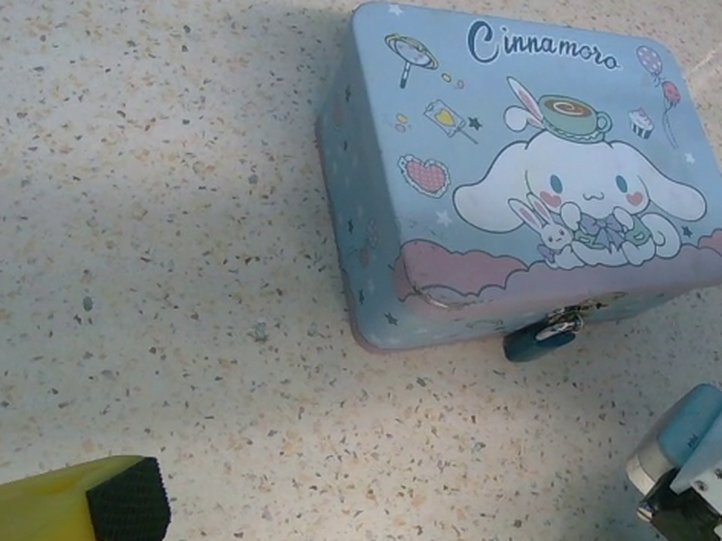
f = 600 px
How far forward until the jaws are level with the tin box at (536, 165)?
Something like 6.4 in.
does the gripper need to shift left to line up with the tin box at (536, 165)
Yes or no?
no
